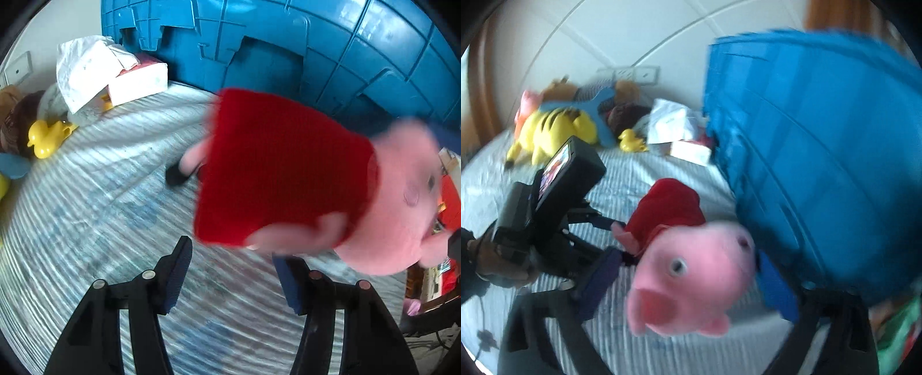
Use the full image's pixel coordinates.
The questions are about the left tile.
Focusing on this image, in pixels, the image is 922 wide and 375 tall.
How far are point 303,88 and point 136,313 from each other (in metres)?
0.189

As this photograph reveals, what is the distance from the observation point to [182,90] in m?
0.231

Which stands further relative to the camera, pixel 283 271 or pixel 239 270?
pixel 239 270

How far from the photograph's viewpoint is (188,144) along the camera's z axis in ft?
0.596

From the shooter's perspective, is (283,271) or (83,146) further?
(83,146)

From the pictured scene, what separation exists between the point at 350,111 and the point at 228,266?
6.64 inches

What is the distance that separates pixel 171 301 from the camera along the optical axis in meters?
0.069

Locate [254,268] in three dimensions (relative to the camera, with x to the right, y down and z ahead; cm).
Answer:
(2.0, 5.9, 13.4)

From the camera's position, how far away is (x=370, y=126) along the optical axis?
0.378 ft

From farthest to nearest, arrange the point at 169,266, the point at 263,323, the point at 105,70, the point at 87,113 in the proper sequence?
the point at 87,113 → the point at 105,70 → the point at 263,323 → the point at 169,266

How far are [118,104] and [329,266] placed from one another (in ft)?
1.041

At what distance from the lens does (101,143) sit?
16.2 centimetres

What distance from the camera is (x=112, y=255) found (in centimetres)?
11.5

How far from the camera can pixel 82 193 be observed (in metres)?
0.131

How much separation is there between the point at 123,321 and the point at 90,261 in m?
0.056

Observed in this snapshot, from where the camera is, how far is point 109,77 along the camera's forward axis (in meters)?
0.140

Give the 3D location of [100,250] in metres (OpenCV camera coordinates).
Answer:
(-0.108, 0.046, 0.113)
